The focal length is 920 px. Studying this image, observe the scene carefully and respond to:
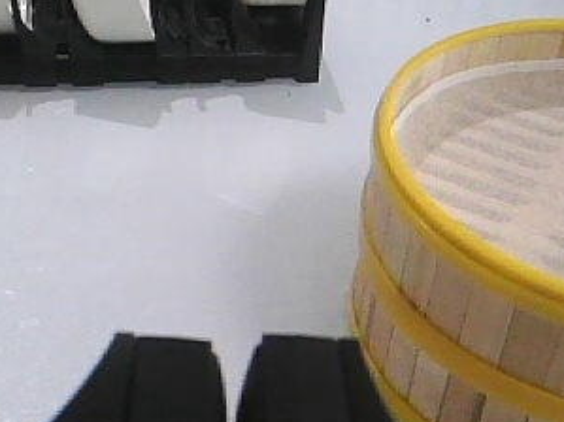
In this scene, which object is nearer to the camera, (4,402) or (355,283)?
(4,402)

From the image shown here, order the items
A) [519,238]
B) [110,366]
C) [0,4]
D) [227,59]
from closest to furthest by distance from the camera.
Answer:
[110,366]
[519,238]
[0,4]
[227,59]

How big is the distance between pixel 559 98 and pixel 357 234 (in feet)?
0.45

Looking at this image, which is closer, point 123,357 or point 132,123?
point 123,357

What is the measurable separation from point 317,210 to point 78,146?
6.59 inches

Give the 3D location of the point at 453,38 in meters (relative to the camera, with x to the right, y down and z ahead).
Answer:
(0.085, -0.086, 0.465)

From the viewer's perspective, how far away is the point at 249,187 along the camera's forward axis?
0.58 meters

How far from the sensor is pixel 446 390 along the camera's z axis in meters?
0.41

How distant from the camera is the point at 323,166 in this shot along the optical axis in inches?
23.99

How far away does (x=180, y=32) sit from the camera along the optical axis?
2.273 ft

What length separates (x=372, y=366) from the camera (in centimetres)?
45.3

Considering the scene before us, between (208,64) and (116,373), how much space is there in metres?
0.58

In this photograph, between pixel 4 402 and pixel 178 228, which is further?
pixel 178 228

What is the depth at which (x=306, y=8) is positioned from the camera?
66.1 centimetres

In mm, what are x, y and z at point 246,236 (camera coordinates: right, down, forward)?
(-21, 15, 546)

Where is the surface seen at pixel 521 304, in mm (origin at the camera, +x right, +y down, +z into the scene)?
(88, 34, 348)

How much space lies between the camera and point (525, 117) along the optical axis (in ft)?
1.57

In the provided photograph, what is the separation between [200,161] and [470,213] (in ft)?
0.77

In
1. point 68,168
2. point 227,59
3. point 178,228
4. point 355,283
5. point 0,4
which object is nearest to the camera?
point 355,283

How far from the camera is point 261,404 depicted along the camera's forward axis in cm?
10.0

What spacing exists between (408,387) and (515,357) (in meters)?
0.07

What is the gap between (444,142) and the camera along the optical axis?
1.502ft

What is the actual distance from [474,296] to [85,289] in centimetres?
22.7
